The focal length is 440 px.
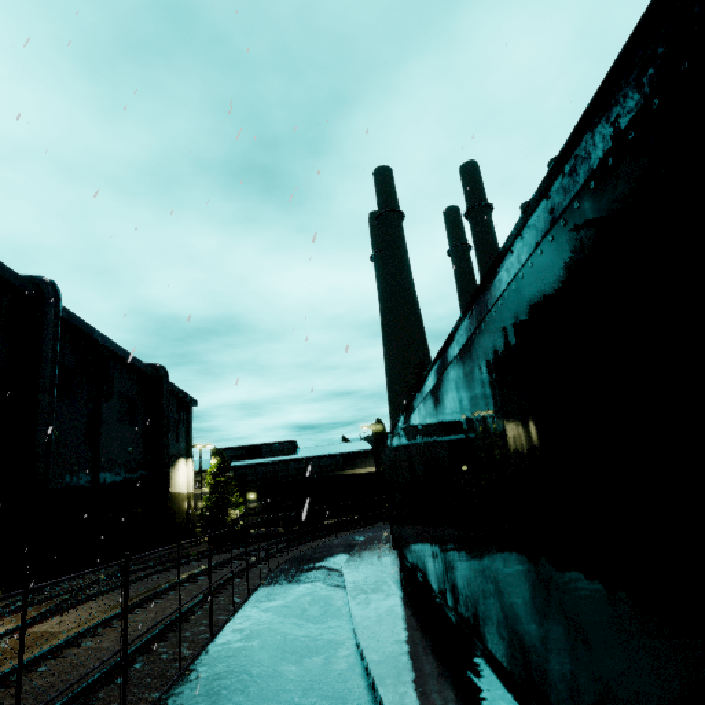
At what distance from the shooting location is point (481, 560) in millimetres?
3645

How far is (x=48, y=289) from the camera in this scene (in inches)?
987

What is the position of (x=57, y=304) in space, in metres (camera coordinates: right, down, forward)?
(-16.44, -2.57, 25.08)

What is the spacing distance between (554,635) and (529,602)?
1.02 feet

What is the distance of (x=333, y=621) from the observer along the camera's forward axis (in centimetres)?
1054

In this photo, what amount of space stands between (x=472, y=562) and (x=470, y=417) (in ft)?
4.88

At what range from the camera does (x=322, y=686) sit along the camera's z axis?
695cm

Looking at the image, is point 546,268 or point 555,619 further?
point 555,619

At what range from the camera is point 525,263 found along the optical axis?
2.30m

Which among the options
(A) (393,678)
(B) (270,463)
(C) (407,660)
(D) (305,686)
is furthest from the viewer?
(B) (270,463)

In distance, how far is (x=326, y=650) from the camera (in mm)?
8581

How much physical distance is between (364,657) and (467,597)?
362 centimetres

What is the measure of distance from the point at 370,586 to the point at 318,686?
505 centimetres

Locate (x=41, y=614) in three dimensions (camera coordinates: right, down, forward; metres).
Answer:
(-9.01, 7.67, 12.63)

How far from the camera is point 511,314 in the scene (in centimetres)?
255

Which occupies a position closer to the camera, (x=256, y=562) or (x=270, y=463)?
(x=256, y=562)

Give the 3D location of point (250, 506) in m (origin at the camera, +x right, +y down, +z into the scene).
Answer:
(-12.04, 18.48, 51.71)

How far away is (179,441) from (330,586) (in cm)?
3883

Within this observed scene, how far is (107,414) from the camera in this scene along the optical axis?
33.2 m

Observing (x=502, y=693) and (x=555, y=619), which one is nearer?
(x=555, y=619)

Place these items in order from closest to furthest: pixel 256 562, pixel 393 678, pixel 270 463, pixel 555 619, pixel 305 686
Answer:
pixel 555 619
pixel 393 678
pixel 305 686
pixel 256 562
pixel 270 463

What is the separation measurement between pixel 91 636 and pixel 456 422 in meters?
11.1

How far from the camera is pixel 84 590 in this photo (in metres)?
16.9
